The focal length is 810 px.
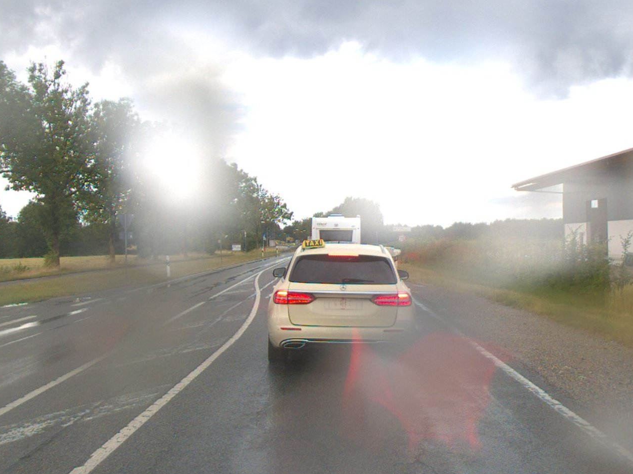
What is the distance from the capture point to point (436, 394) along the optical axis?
871 cm

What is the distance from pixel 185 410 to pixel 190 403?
153 mm

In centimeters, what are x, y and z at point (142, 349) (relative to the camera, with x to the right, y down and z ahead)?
(-247, 153, 1162)

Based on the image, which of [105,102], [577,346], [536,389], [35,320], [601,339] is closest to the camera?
[536,389]

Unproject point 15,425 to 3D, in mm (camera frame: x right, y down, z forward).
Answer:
(-2518, 1503, 6867)

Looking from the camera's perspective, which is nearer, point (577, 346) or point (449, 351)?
point (449, 351)

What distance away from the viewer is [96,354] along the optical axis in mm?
11410

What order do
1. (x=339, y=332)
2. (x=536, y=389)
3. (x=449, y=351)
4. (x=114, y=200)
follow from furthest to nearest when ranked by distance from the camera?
(x=114, y=200) → (x=449, y=351) → (x=339, y=332) → (x=536, y=389)

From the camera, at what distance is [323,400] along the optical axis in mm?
9057

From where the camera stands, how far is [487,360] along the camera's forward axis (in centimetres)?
1048

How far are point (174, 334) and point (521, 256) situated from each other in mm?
23684

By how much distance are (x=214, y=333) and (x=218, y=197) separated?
2614 inches

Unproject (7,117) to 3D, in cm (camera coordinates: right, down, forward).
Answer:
(-1367, -504, 3643)

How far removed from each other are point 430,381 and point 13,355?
602 cm

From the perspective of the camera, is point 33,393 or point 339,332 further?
point 339,332

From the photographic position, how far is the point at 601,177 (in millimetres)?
71819

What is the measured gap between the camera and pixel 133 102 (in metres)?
64.2

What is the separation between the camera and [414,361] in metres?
9.64

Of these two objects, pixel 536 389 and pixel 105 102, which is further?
pixel 105 102

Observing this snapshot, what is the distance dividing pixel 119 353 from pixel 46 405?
3873 mm

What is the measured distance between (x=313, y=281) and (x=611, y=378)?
400 cm

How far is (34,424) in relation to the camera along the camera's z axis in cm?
692

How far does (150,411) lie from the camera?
7.31 meters
